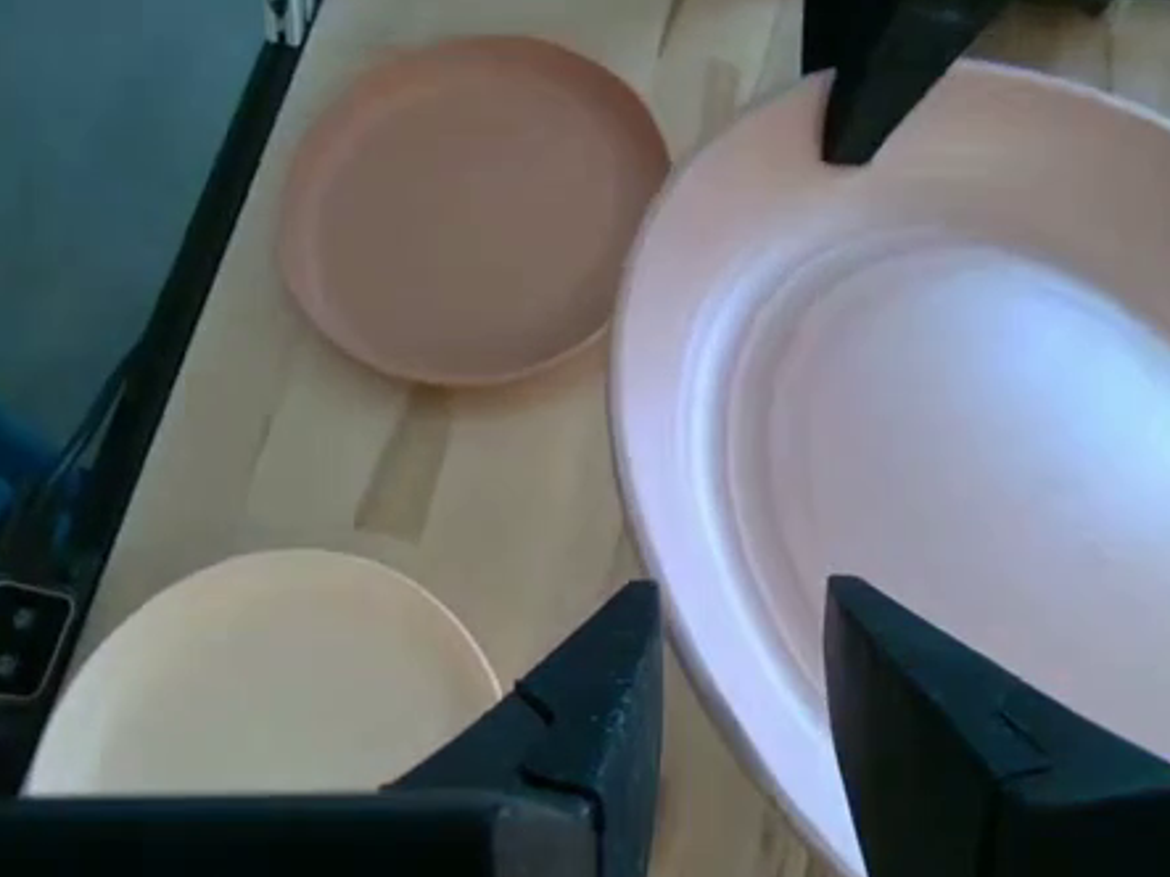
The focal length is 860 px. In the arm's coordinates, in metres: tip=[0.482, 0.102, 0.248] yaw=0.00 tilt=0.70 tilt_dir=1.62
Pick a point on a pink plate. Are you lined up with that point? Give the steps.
Pink plate: pixel (1047, 442)
Spot straight below the gripper: (740, 643)
Offset right in the picture ≈ 0.069 m
Offset up in the picture ≈ 0.048 m
Picture right, in the arm's axes = (cos(yaw), sin(yaw)) = (cos(0.00), sin(0.00)) = (1.000, 0.000)
Picture up, in the arm's axes = (-sin(yaw), cos(yaw)) = (0.000, 1.000)
Move = offset right × picture right + offset up × picture up = 0.069 × (1.000, 0.000) + 0.048 × (0.000, 1.000) = (0.069, 0.048) m
New position = tip + move = (0.482, 0.102) + (0.069, 0.048) = (0.551, 0.150) m
Distance to move = √(0.069² + 0.048²) = 0.084 m
Lined up (within 0.02 m)? 0.084 ≥ 0.02, so no
